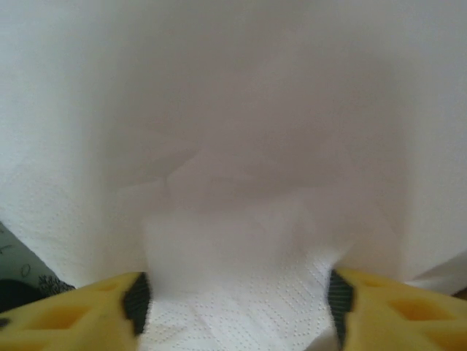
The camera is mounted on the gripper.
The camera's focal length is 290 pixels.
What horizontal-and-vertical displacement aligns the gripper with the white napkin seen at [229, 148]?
3 mm to the left; 44 mm up
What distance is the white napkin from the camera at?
82 mm
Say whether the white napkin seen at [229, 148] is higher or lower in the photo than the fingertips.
higher
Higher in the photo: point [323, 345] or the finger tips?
the finger tips
